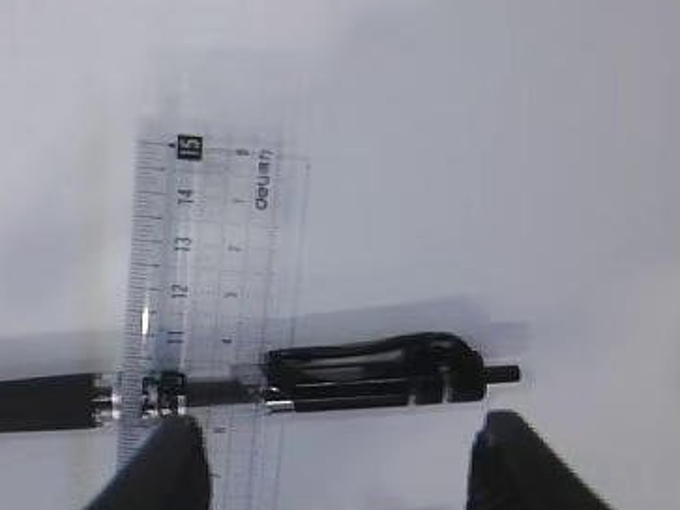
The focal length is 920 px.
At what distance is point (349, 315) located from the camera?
21.0 centimetres

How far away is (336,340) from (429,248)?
0.030 metres

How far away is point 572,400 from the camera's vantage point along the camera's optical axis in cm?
22.0

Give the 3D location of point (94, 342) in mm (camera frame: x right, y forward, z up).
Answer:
(-54, 204, -19)

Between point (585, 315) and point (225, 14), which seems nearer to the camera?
point (225, 14)

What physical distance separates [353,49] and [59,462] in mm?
112

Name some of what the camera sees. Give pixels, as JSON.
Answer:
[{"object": "clear ruler", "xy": [212, 265]}]

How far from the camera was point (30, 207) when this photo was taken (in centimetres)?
19.7

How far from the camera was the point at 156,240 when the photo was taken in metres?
0.201

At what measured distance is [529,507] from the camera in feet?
0.300

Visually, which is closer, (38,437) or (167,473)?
(167,473)

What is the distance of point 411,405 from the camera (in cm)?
21.5

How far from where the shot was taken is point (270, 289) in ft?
0.676

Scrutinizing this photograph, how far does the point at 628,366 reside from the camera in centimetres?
22.1

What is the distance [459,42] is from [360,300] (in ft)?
0.203

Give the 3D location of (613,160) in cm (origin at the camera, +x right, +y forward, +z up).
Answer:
(6.3, 21.2, 2.2)

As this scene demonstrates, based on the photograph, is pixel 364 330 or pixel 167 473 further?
pixel 364 330

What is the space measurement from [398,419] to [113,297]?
7.1 cm
